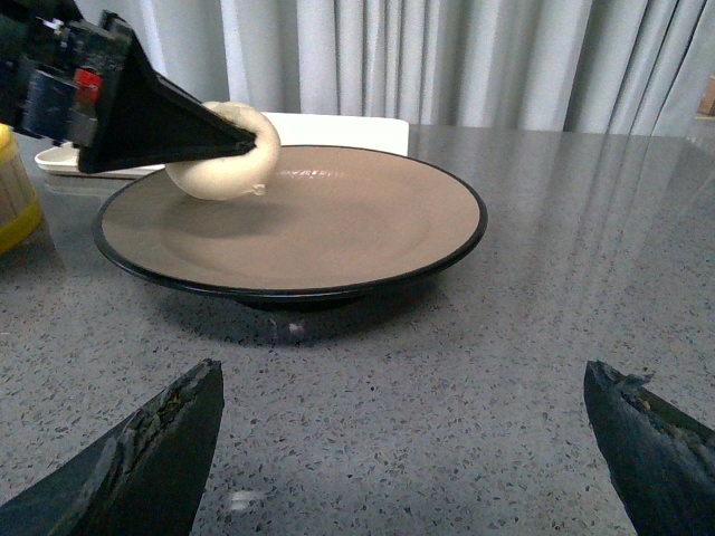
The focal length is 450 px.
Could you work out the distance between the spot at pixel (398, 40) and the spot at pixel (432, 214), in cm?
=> 45.2 centimetres
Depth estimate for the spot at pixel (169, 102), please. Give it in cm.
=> 20.8 centimetres
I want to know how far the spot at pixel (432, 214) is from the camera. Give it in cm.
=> 27.8 centimetres
